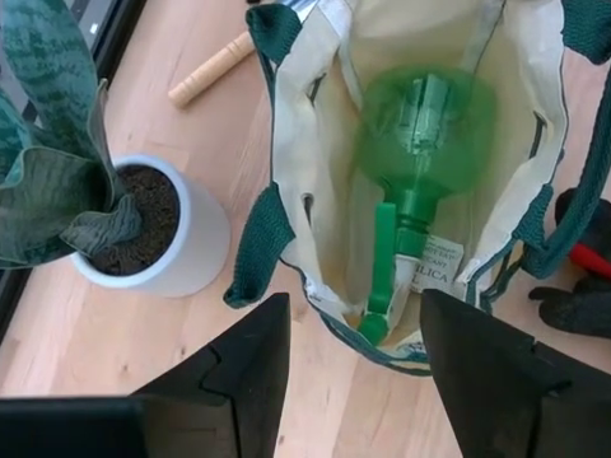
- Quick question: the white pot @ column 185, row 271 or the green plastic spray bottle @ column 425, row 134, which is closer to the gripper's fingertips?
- the green plastic spray bottle
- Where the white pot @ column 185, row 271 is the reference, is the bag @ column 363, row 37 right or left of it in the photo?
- right
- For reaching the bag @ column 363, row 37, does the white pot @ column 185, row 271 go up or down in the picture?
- up
